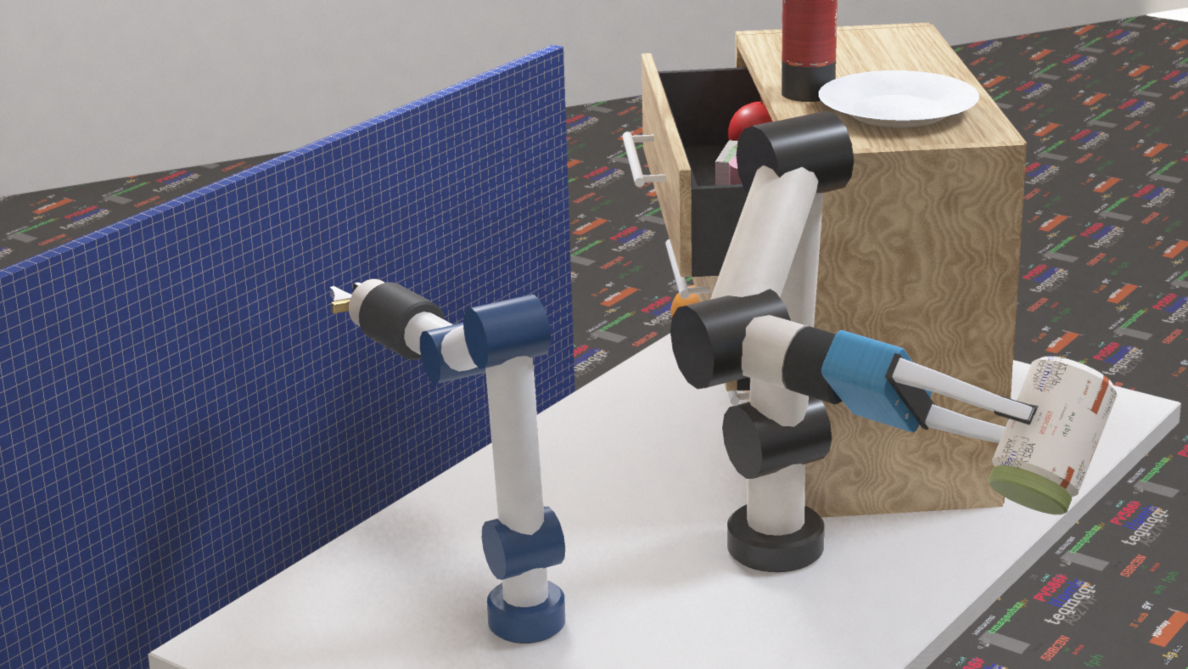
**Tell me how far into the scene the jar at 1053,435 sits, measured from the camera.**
176 centimetres

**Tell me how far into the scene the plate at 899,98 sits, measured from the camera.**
231 centimetres

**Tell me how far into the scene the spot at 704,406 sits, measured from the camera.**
260 centimetres

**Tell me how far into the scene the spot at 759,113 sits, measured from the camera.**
250 centimetres

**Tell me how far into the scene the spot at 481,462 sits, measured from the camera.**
248 centimetres

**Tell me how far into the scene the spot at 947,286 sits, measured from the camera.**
223 centimetres

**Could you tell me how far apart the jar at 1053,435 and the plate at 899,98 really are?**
65 centimetres

